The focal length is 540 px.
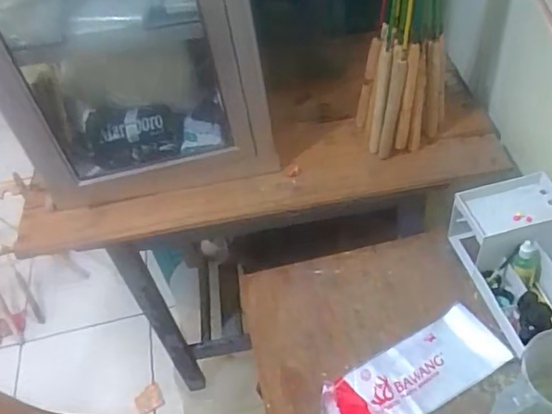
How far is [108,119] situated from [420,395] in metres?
0.597

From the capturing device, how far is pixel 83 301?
6.079 ft

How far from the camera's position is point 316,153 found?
909 millimetres

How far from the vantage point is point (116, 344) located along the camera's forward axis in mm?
1659

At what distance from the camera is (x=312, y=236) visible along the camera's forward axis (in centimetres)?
121.5

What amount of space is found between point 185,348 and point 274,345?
44.8cm

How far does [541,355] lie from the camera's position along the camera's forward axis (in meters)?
0.656

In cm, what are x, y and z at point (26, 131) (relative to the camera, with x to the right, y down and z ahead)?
(-33.9, -10.1, 75.8)

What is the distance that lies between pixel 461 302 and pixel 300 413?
0.286 m

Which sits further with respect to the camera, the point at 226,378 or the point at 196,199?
the point at 226,378

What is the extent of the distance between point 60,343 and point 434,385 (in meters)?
1.357

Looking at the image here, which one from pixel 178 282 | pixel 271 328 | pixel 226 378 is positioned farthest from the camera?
pixel 178 282

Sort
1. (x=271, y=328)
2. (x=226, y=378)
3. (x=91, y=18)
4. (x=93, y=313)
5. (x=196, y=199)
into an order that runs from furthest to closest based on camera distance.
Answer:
(x=93, y=313), (x=226, y=378), (x=196, y=199), (x=271, y=328), (x=91, y=18)

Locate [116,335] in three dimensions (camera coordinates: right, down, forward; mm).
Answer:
(-491, 399, 1668)

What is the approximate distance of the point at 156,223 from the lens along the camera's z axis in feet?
2.726

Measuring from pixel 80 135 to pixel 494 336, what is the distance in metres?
0.679

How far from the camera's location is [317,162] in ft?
2.928

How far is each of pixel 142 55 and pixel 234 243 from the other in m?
0.510

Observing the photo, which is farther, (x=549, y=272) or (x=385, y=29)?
(x=385, y=29)

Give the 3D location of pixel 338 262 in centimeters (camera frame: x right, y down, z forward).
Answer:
(10.0, 8.9, 84.1)

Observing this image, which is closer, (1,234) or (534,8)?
(534,8)

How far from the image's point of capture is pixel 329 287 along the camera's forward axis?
816 millimetres

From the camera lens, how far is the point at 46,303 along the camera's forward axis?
185.6cm
